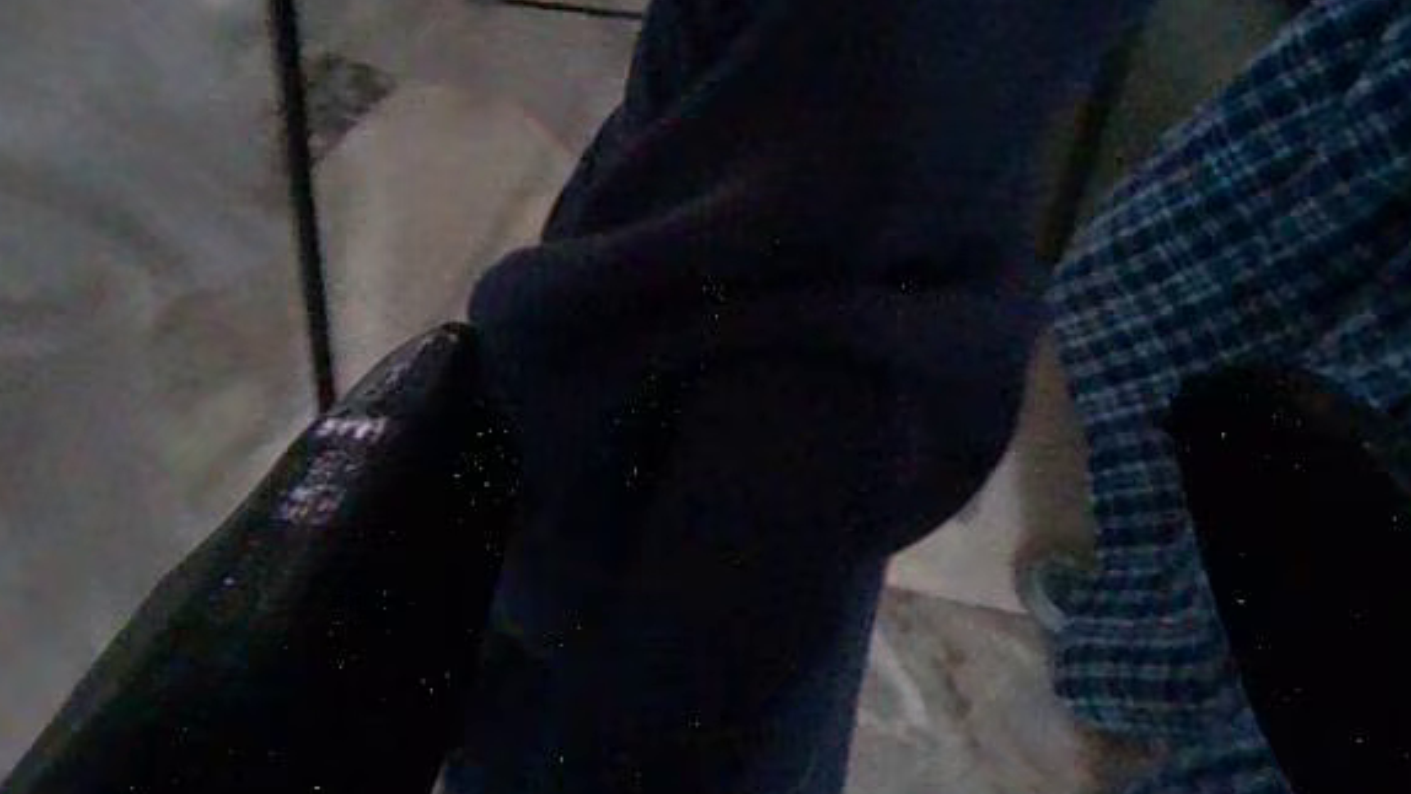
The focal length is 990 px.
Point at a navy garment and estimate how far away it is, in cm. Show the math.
Pixel: (755, 347)
Opposite edges: (511, 256), (1012, 426)
Span in pixels = √((1012 - 511)² + (426 - 256)²) = 529 px
True span ≈ 5.2 cm
Distance = focal length × true span / span in pixels = 990 × 5.2 / 529 = 9.7 cm
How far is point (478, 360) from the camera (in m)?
0.086
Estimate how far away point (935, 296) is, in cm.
9.0
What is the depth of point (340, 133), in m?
1.035
